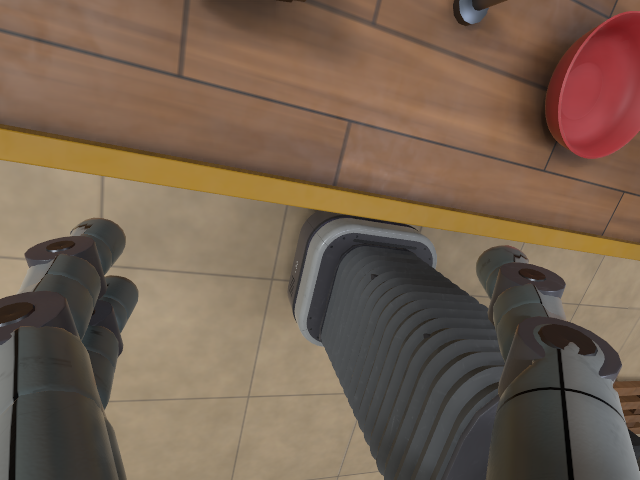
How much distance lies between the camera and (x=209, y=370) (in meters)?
1.42

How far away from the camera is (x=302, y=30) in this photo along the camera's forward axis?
0.31 metres

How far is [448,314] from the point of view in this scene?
0.75 meters

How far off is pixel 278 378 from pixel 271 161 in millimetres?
1396

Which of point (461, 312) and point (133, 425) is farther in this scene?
point (133, 425)

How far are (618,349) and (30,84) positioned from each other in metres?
3.06

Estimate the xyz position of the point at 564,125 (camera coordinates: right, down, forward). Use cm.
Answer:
(30.2, -14.1, 41.5)

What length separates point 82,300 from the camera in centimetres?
7.9

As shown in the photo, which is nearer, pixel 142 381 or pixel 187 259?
pixel 187 259

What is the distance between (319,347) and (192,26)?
1.42 m

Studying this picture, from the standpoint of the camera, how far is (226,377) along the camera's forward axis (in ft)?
4.78

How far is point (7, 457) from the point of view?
1.58 inches

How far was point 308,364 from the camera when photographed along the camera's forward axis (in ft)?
5.10

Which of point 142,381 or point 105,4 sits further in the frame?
point 142,381

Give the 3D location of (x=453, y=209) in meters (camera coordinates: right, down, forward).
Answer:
(0.164, -0.037, 0.412)

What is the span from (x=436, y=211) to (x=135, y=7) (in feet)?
1.14

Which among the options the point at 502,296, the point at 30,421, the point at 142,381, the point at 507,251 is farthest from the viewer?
the point at 142,381

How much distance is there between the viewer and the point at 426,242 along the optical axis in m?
1.17

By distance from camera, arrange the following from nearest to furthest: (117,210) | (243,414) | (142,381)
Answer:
1. (117,210)
2. (142,381)
3. (243,414)

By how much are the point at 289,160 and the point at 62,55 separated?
8.05 inches

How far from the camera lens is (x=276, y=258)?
1320mm

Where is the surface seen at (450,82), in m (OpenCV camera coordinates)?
(0.143, -0.172, 0.368)

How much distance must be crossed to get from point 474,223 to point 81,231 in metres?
0.41
